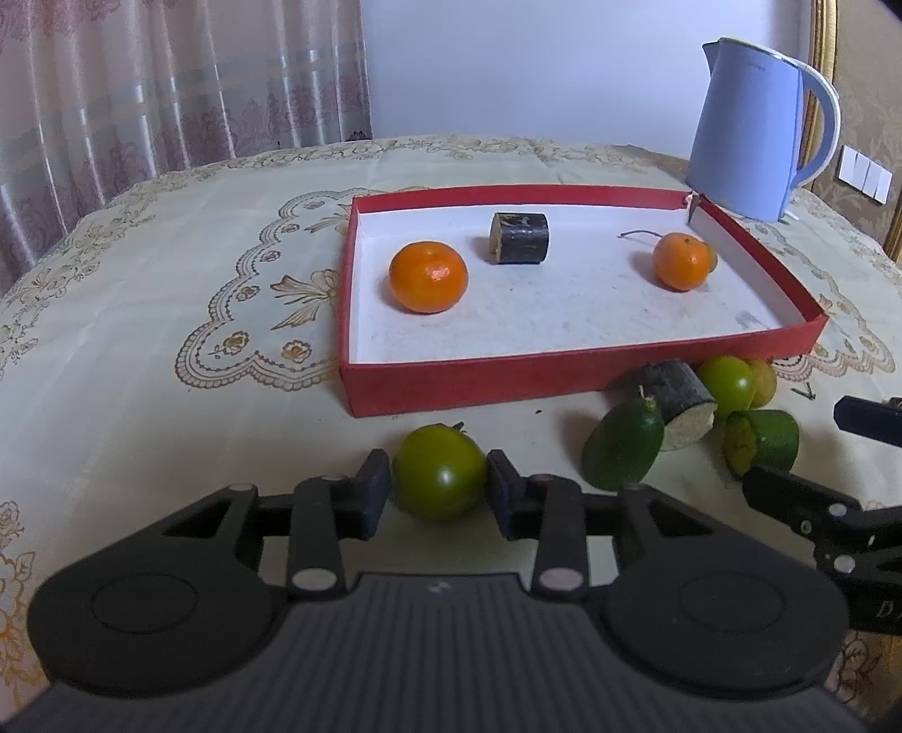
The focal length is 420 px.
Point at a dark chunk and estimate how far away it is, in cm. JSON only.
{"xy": [519, 238], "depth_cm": 25.7}
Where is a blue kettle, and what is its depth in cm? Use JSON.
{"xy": [756, 129], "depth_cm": 33.6}
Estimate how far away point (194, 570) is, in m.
0.056
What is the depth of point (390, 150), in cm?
50.0
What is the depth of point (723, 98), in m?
0.349
